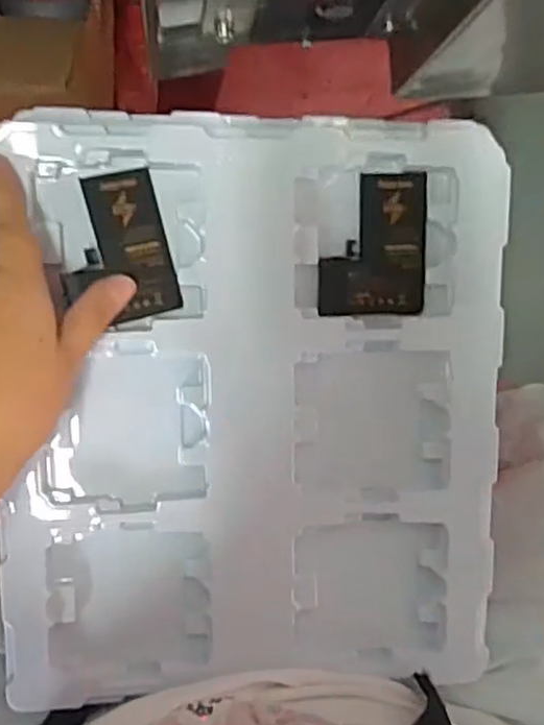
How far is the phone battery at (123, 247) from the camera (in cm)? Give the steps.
Edges: (122, 171), (122, 324)
True size ≈ 8.1 cm
Apparent size = 324 - 171 = 153 px
Focal length ≈ 720 px
Distance = focal length × true size / apparent size = 720 × 8.1 / 153 = 38.1 cm
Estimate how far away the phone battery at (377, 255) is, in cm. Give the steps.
Edges: (372, 172), (372, 315)
True size ≈ 7.9 cm
Apparent size = 315 - 172 = 143 px
Distance = focal length × true size / apparent size = 720 × 7.9 / 143 = 39.8 cm
